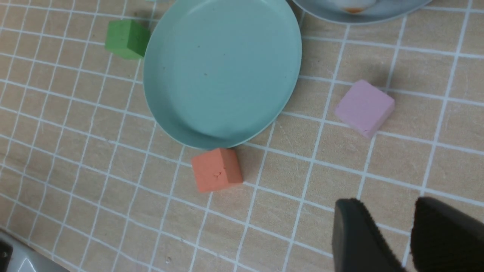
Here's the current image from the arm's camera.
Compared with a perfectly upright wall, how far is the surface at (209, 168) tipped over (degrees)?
87
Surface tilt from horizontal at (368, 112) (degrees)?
2
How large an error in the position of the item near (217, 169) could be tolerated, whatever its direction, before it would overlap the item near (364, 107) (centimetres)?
11
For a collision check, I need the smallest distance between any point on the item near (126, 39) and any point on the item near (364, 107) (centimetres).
25
